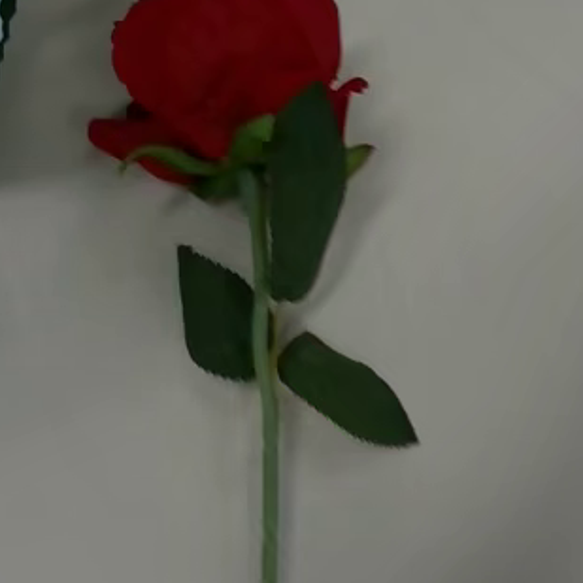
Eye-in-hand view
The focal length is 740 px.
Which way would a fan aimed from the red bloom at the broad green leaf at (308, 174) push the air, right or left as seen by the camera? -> Right.
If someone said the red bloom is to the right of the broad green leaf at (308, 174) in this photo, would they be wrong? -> Yes.
